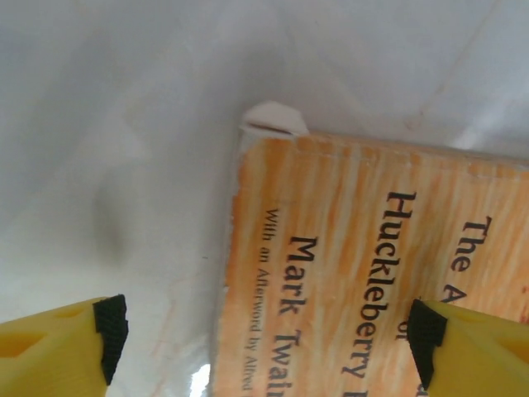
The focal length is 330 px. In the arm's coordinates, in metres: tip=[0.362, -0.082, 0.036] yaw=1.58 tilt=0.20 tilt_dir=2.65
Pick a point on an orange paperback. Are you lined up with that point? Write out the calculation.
Orange paperback: pixel (347, 265)
Where the gripper would land: (267, 314)
Gap right in the image ≈ 0.022 m
Gap up in the image ≈ 0.016 m
Image right, in the arm's axes = (cos(yaw), sin(yaw)) = (cos(1.58), sin(1.58)) = (-0.009, 1.000)
Image up, in the arm's axes = (-sin(yaw), cos(yaw)) = (-1.000, -0.009)
Move = gap right × image right + gap up × image up = 0.022 × (-0.009, 1.000) + 0.016 × (-1.000, -0.009) = (-0.016, 0.022) m
Target = tip + move = (0.362, -0.082) + (-0.016, 0.022) = (0.346, -0.060) m
Length of the move = √((-0.016)² + 0.022²) = 0.027 m
Lined up (within 0.02 m)? 0.027 ≥ 0.02, so no
